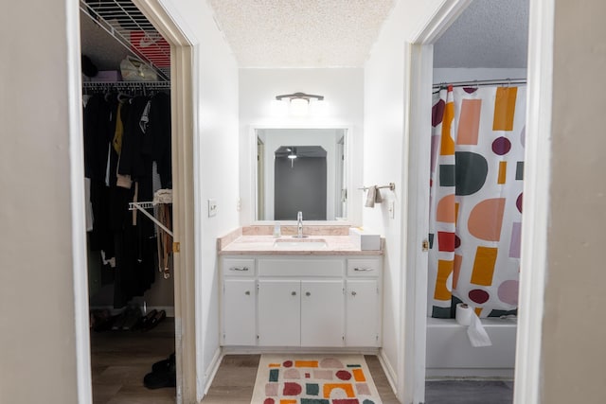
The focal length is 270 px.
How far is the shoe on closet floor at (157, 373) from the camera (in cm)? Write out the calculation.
Edge pixels: (173, 352), (173, 387)
Actual span ≈ 22.6 cm
Apparent span = 387 − 352 = 35 px
Depth = focal length × actual span / apparent span = 270 × 22.6 / 35 = 174.3 cm
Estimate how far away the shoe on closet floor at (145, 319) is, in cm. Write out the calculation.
Edge pixels: (133, 327), (157, 311)
Actual span ≈ 25.8 cm
Apparent span = √((157 − 133)² + (327 − 311)²) = 29 px
Depth = focal length × actual span / apparent span = 270 × 25.8 / 29 = 240.2 cm
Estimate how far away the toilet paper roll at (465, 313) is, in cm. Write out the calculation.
Edge pixels: (465, 303), (465, 326)
Actual span ≈ 15.7 cm
Apparent span = 326 − 303 = 23 px
Depth = focal length × actual span / apparent span = 270 × 15.7 / 23 = 184.3 cm
